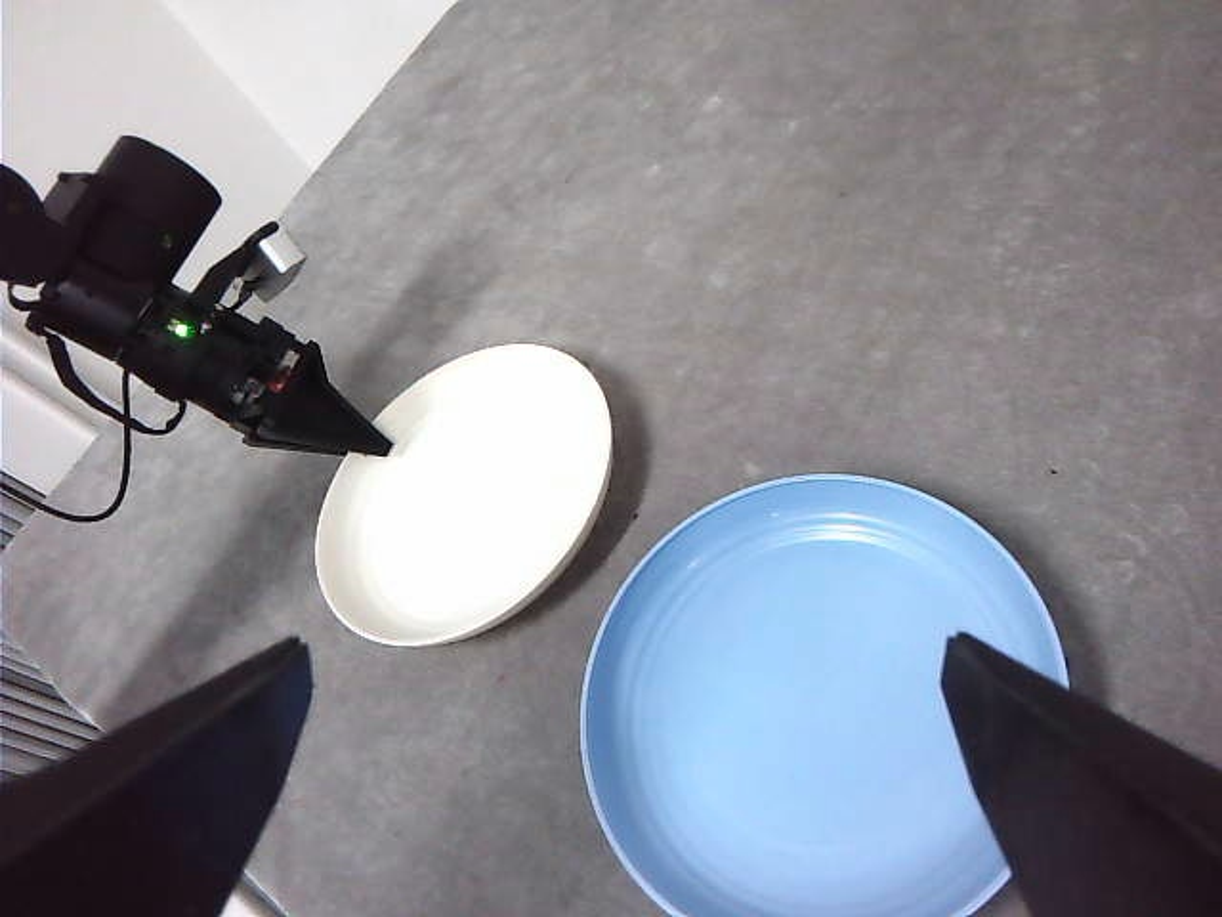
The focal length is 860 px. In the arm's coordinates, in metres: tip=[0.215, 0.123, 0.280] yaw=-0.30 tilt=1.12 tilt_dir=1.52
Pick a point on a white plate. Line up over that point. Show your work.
White plate: pixel (468, 495)
Going straight down, the gripper lands: below the picture
Error right in the picture: about -0.222 m
Error up in the picture: about 0.256 m
Picture right, in the arm's axes = (cos(yaw), sin(yaw)) = (cos(-0.30), sin(-0.30)) = (0.955, -0.296)
Picture up, in the arm's axes = (-sin(yaw), cos(yaw)) = (0.296, 0.955)
Move = error right * picture right + error up * picture up = -0.222 * (0.955, -0.296) + 0.256 * (0.296, 0.955) = (-0.136, 0.310) m
Goal = tip + move = (0.215, 0.123) + (-0.136, 0.310) = (0.079, 0.433) m
Length of the move = sqrt((-0.136)^2 + 0.310^2) = 0.339 m
Already lined up (within 0.02 m)? 0.339 >= 0.02, so no
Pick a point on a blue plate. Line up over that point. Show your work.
Blue plate: pixel (820, 700)
Going straight down, the gripper lands: below the picture
Error right in the picture: about -0.033 m
Error up in the picture: about 0.099 m
Picture right, in the arm's axes = (cos(yaw), sin(yaw)) = (cos(-0.30), sin(-0.30)) = (0.955, -0.296)
Picture up, in the arm's axes = (-sin(yaw), cos(yaw)) = (0.296, 0.955)
Move = error right * picture right + error up * picture up = -0.033 * (0.955, -0.296) + 0.099 * (0.296, 0.955) = (-0.002, 0.104) m
Goal = tip + move = (0.215, 0.123) + (-0.002, 0.104) = (0.213, 0.227) m
Length of the move = sqrt((-0.002)^2 + 0.104^2) = 0.104 m
Already lined up (within 0.02 m)? 0.104 >= 0.02, so no
